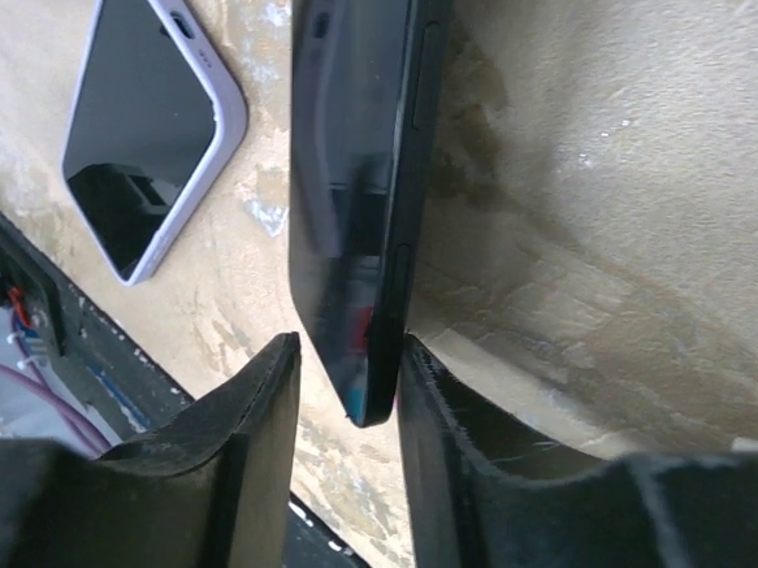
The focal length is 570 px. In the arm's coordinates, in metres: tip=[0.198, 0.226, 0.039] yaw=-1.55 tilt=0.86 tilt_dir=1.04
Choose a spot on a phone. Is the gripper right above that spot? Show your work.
Phone: at (156, 133)
Spot straight below the gripper: (341, 376)
Offset right in the image ≈ -0.111 m
Offset up in the image ≈ 0.048 m
Image right, in the arm's axes = (cos(yaw), sin(yaw)) = (cos(-1.55), sin(-1.55)) = (0.021, -1.000)
Image up, in the arm's axes = (-sin(yaw), cos(yaw)) = (1.000, 0.021)
Move = offset right × image right + offset up × image up = -0.111 × (0.021, -1.000) + 0.048 × (1.000, 0.021) = (0.046, 0.112) m
Target = tip + move = (0.198, 0.226) + (0.046, 0.112) = (0.244, 0.338) m
Distance to move = √(0.046² + 0.112²) = 0.121 m
Lined up (within 0.02 m)? 0.121 ≥ 0.02, so no
